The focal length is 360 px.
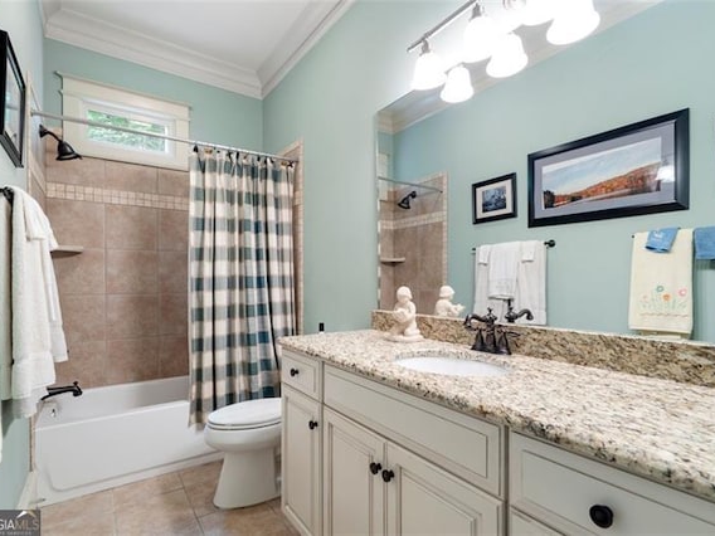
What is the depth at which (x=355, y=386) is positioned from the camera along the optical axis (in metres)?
1.19

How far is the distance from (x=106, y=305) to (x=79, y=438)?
97 cm

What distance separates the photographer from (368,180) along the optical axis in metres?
1.96

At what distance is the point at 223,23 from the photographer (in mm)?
2418

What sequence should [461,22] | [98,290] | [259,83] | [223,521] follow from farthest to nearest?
[259,83], [98,290], [223,521], [461,22]

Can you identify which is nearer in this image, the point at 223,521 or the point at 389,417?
the point at 389,417

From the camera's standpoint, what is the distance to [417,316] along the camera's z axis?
1653 millimetres

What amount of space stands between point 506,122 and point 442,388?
3.31 ft

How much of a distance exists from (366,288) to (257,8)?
186cm

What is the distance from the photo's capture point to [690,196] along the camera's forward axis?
0.91m

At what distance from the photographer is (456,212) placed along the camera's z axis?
4.97ft

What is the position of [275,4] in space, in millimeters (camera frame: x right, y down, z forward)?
(-499, -1602, 2228)

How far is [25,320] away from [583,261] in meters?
1.65

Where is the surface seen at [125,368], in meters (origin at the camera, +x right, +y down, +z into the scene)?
(-1.67, 0.72, 2.67)

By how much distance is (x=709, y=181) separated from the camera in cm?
88

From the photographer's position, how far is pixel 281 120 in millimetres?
2869

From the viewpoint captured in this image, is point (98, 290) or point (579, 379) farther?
point (98, 290)

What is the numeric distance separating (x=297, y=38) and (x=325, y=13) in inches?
14.3

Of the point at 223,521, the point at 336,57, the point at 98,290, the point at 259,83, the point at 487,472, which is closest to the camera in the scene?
the point at 487,472

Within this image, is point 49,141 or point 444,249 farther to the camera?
point 49,141

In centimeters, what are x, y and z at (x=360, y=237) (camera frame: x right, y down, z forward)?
(2, -17, 201)

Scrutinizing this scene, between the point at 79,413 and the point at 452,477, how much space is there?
2.67 m

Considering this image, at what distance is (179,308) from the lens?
2.88 m
